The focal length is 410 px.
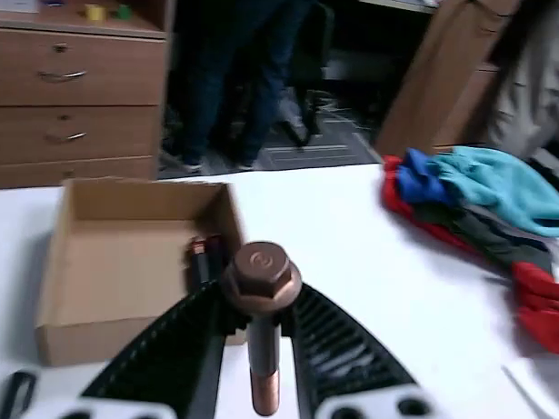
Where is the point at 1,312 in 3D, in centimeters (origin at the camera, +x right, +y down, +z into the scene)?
(-21.6, 8.0, 31.8)

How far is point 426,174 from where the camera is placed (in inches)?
20.22

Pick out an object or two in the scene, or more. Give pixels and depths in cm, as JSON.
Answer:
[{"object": "copper bolt", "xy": [263, 334], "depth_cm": 12.7}]

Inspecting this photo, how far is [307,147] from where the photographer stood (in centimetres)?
211.2

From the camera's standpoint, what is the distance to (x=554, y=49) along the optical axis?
150.5 cm

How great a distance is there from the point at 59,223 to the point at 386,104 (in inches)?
93.00

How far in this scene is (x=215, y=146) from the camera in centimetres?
185.5

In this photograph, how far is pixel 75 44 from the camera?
990 mm

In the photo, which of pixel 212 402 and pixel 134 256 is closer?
pixel 212 402

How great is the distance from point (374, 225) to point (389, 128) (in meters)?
1.763

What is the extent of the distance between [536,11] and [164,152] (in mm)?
1597

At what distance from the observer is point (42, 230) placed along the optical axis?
0.387 m

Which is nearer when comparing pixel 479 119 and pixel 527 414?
pixel 527 414

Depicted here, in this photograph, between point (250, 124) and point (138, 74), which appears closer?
point (138, 74)

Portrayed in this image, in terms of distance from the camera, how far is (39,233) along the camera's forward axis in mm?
384

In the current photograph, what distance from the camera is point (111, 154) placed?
4.063 feet

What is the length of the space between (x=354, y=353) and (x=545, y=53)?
184.6 cm

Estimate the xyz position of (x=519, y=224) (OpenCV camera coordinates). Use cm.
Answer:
(27.3, 1.8, 46.9)
